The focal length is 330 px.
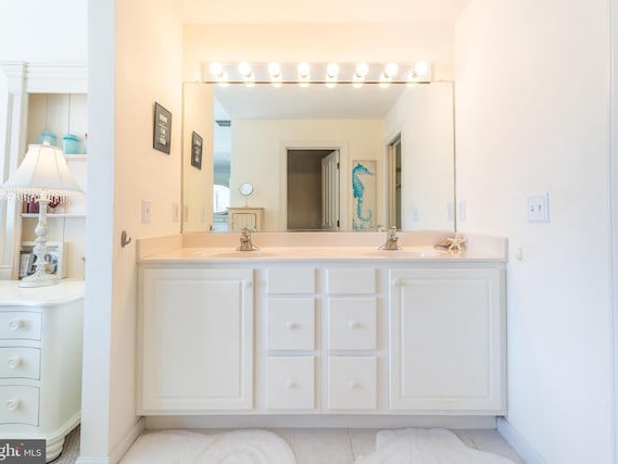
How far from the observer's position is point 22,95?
6.23 feet

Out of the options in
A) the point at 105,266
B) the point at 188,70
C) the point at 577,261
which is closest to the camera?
the point at 577,261

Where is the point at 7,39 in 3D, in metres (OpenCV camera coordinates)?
(-1.83, -1.17, 2.04)

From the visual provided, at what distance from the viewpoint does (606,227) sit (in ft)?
3.24

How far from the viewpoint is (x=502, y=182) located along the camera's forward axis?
1557mm

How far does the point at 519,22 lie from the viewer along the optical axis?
142 cm

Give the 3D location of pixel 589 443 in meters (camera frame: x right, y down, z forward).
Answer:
(0.93, 0.70, 1.06)

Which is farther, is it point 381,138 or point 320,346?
point 381,138

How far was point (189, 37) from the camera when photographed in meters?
2.15

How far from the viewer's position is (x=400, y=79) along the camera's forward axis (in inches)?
83.8

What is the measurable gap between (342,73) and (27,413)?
2396mm

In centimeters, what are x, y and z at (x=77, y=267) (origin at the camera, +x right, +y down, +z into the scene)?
(-134, 21, 194)

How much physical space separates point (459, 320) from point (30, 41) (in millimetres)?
2925

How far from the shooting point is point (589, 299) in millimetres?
1057

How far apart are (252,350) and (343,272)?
57 cm

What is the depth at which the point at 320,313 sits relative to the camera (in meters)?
1.57

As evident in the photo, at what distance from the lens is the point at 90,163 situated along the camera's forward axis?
135 centimetres

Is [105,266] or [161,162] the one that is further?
[161,162]

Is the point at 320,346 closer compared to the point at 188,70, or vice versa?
the point at 320,346

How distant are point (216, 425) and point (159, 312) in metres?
0.64

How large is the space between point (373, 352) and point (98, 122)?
1556 mm

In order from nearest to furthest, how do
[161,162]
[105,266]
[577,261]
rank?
[577,261] → [105,266] → [161,162]

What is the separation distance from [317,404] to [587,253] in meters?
1.25
